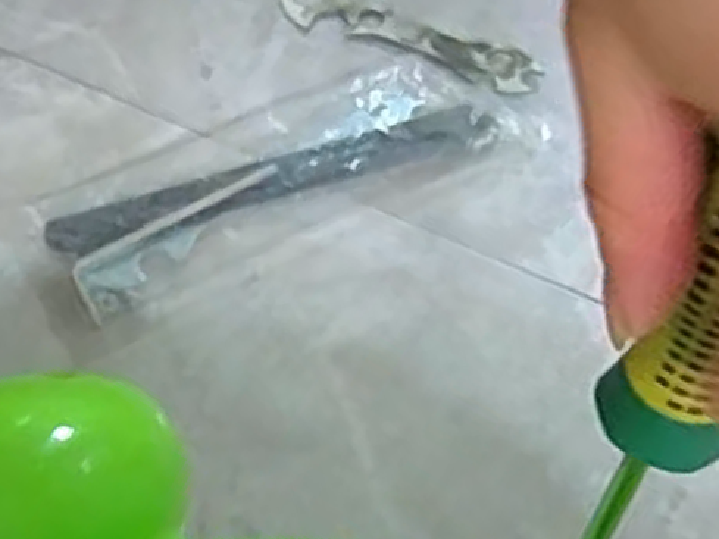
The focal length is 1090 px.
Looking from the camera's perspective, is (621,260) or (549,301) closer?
(621,260)

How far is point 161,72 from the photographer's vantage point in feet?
1.670

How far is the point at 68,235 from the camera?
0.434 m

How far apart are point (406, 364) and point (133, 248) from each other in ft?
0.388

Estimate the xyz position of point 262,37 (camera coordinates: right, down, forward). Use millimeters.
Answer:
(-47, -113, 525)

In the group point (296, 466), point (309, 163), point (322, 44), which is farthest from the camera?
point (322, 44)

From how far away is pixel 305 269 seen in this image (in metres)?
0.448

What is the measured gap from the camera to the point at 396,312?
43.5cm

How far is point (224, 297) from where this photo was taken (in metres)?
0.433

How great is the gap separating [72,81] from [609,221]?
14.82 inches

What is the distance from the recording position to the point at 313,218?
1.510 feet

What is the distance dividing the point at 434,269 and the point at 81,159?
6.44 inches

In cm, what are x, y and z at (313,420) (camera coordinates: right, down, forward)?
(-1.7, 5.6, 40.9)

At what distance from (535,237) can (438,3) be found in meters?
0.149

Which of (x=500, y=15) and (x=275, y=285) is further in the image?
(x=500, y=15)

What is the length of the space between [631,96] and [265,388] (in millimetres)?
271

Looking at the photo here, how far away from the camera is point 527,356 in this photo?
1.396ft

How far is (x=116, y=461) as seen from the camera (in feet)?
1.034

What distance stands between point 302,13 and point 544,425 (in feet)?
0.782

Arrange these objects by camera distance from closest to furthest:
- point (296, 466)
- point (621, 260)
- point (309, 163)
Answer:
1. point (621, 260)
2. point (296, 466)
3. point (309, 163)

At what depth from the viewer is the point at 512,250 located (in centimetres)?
45.6

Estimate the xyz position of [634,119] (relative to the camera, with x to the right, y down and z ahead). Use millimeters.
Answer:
(39, -22, 163)
